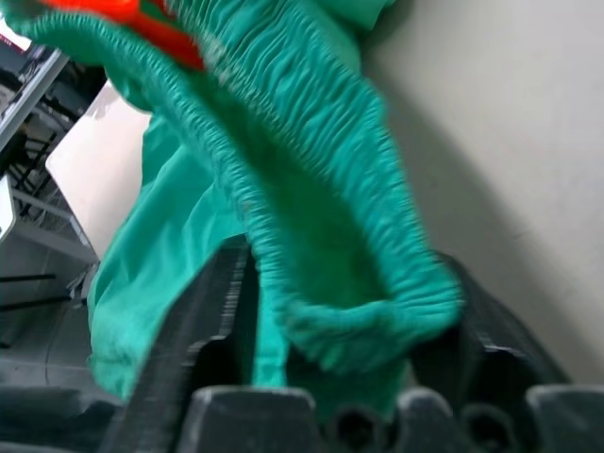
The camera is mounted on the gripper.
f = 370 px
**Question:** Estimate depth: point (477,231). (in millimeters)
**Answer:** 132

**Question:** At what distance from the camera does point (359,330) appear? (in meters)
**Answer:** 0.064

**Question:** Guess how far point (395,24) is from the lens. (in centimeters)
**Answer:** 20.8

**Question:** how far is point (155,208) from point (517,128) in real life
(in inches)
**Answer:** 7.8

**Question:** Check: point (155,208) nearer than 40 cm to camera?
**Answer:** yes

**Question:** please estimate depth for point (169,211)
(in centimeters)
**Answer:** 23.3

